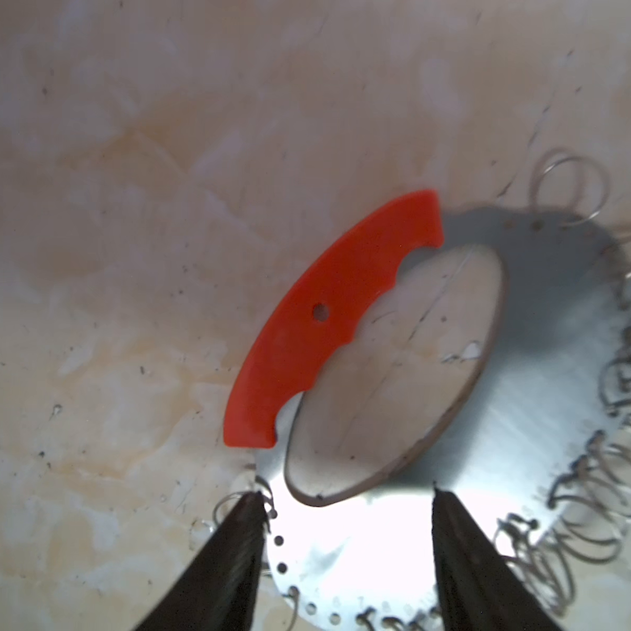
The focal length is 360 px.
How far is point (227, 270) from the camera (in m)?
0.143
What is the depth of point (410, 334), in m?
0.138
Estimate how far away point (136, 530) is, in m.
0.144
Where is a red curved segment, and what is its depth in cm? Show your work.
Pixel: (313, 321)
Edge pixels: (224, 436), (429, 190)
Span in pixels = √((429 − 224)² + (436 − 190)²) = 320 px
Real span ≈ 12.1 cm
Depth = focal length × real span ÷ span in pixels = 360 × 12.1 ÷ 320 = 13.6 cm
